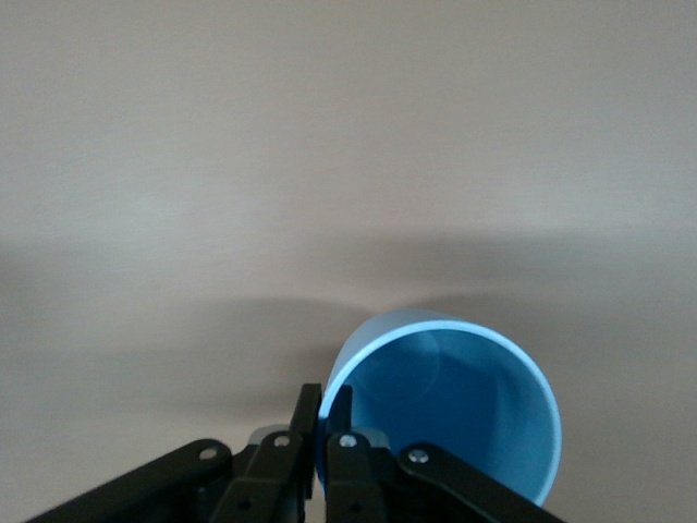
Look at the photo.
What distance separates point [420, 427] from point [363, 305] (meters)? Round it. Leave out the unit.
0.08
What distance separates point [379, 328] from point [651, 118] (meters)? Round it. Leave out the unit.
0.24
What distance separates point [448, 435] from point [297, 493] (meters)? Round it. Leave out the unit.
0.10
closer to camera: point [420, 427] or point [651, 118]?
point [420, 427]
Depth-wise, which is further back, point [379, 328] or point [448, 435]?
point [448, 435]
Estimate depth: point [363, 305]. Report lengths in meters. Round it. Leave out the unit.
0.27
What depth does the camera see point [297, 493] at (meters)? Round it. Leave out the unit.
0.11
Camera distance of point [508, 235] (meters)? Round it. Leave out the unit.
0.27
